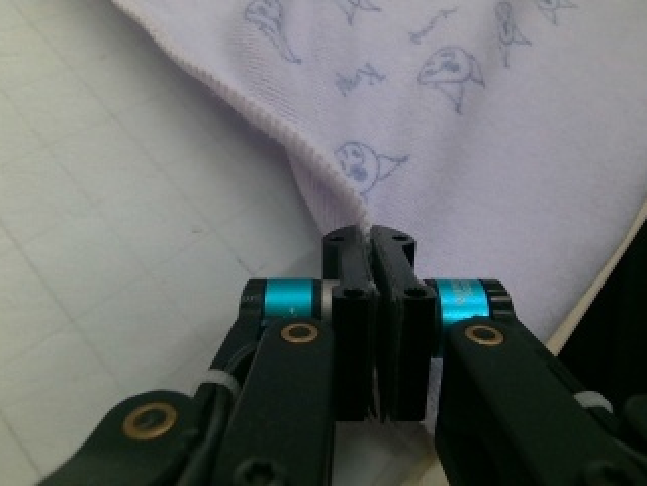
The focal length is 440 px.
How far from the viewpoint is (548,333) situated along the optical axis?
11.2 cm

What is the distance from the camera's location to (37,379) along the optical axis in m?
0.093

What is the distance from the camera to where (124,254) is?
11.1 cm

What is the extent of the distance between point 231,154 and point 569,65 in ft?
0.535

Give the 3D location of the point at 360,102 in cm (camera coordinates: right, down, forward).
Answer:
(1.3, -4.7, 14.8)

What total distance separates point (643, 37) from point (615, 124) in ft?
0.270

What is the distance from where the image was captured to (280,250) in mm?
121

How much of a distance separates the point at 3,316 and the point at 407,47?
15.9 cm

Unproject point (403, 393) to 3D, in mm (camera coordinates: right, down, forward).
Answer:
(14, 27, 79)

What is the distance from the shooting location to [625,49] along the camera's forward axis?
0.217 meters

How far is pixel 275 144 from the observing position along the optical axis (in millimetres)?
132

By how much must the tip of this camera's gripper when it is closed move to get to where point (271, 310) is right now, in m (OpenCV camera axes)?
(-0.019, 0.005, -0.032)

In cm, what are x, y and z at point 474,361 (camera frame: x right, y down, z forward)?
(2.2, 1.8, 6.5)

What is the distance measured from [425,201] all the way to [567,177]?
6.4 centimetres

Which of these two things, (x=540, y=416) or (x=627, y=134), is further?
(x=627, y=134)

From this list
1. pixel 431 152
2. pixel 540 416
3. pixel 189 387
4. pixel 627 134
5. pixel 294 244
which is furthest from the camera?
pixel 627 134

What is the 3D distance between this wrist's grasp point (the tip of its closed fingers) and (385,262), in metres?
0.026

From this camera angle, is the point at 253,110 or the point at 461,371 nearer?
the point at 461,371

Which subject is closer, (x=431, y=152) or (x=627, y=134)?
(x=431, y=152)

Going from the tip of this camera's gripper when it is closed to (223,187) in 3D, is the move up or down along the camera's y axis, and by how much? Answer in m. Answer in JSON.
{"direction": "up", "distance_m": 0.024}

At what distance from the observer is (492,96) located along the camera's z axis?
17.4 cm

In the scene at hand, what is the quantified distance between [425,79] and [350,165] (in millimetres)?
64

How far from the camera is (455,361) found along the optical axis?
6.9cm

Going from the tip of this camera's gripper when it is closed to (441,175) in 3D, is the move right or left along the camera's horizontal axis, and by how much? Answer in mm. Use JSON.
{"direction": "right", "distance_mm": 30}

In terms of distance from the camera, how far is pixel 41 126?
0.123m

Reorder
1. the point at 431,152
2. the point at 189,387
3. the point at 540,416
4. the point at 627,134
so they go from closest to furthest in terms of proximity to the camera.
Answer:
1. the point at 540,416
2. the point at 189,387
3. the point at 431,152
4. the point at 627,134

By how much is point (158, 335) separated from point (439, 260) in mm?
73
